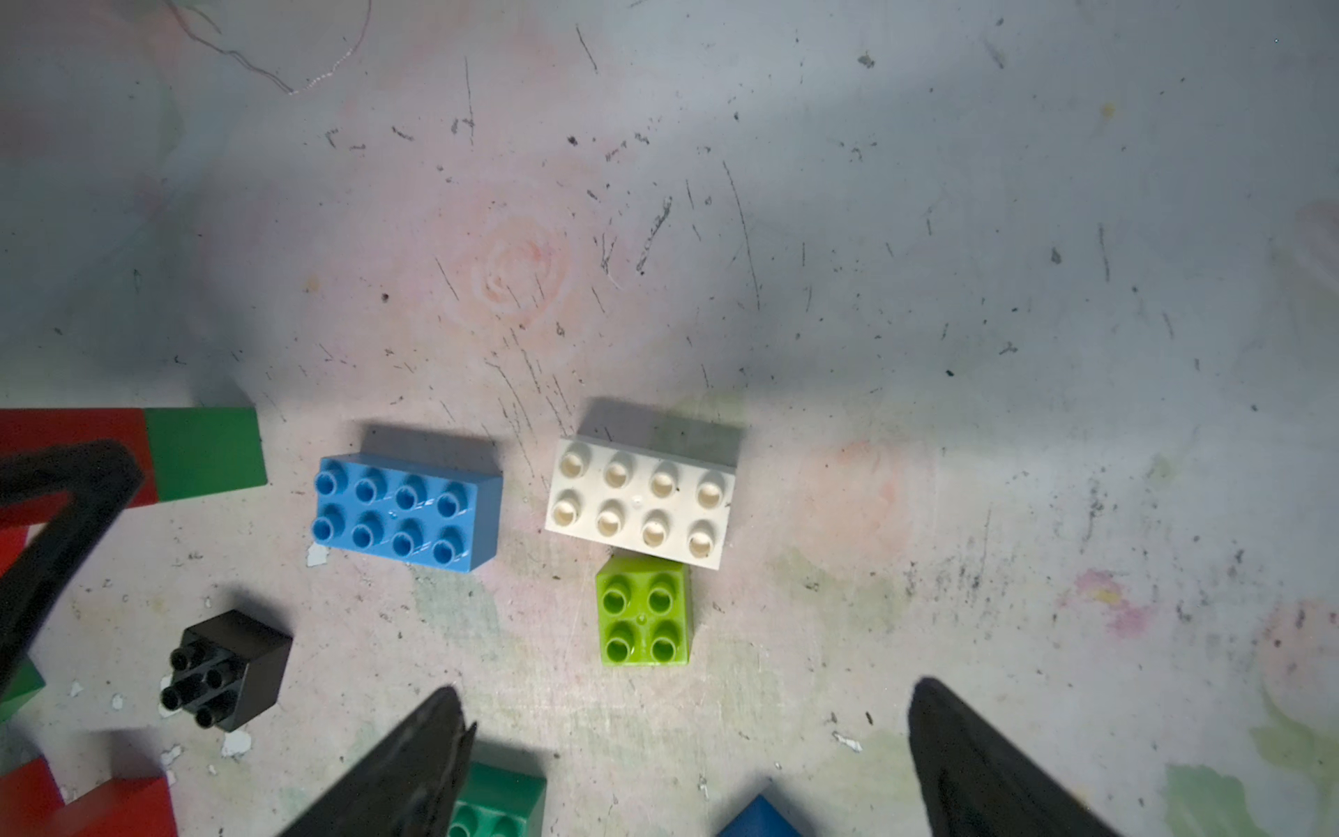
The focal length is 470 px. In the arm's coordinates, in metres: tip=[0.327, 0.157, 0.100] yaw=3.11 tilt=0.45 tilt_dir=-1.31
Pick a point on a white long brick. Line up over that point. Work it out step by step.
White long brick: at (641, 499)
Where the gripper would land: (711, 564)
Gap right in the picture ≈ -0.024 m
Gap up in the picture ≈ 0.026 m
Picture right, in the arm's axes = (cos(yaw), sin(yaw)) = (cos(3.11), sin(3.11)) = (-1.000, 0.032)
Picture up, in the arm's axes = (-sin(yaw), cos(yaw)) = (-0.032, -1.000)
Move = gap right × picture right + gap up × picture up = -0.024 × (-1.000, 0.032) + 0.026 × (-0.032, -1.000) = (0.023, -0.027) m
Goal = tip + move = (0.327, 0.157) + (0.023, -0.027) = (0.350, 0.130) m
Length of the move = √(0.023² + (-0.027)²) = 0.035 m
Lined up to begin with (within 0.02 m)? 0.035 ≥ 0.02, so no
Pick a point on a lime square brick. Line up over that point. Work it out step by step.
Lime square brick: at (644, 616)
Where the gripper would land: (711, 564)
Gap right in the picture ≈ -0.023 m
Gap up in the picture ≈ -0.014 m
Picture right, in the arm's axes = (cos(yaw), sin(yaw)) = (cos(3.11), sin(3.11)) = (-1.000, 0.032)
Picture up, in the arm's axes = (-sin(yaw), cos(yaw)) = (-0.032, -1.000)
Move = gap right × picture right + gap up × picture up = -0.023 × (-1.000, 0.032) + (-0.014) × (-0.032, -1.000) = (0.023, 0.013) m
Goal = tip + move = (0.327, 0.157) + (0.023, 0.013) = (0.350, 0.170) m
Length of the move = √(0.023² + 0.013²) = 0.026 m
Lined up to begin with (within 0.02 m)? 0.026 ≥ 0.02, so no
